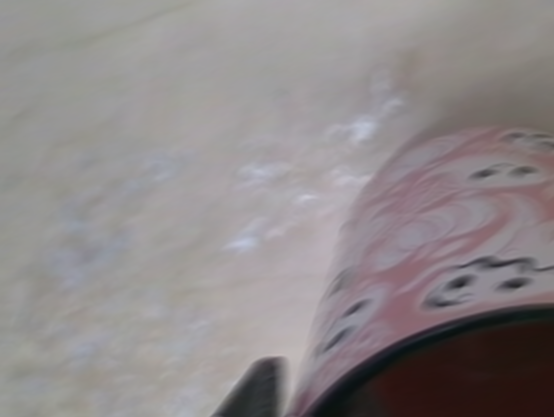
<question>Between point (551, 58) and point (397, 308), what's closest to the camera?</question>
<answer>point (397, 308)</answer>
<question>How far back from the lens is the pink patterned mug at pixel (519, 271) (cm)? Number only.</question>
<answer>9</answer>
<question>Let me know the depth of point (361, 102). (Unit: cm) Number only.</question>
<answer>22</answer>
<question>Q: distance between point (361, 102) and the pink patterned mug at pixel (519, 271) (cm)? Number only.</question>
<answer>13</answer>
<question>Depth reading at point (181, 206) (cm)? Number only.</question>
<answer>24</answer>
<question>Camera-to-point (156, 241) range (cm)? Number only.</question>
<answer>25</answer>
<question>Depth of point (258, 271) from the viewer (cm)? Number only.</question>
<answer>24</answer>
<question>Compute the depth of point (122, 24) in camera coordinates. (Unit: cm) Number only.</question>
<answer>24</answer>
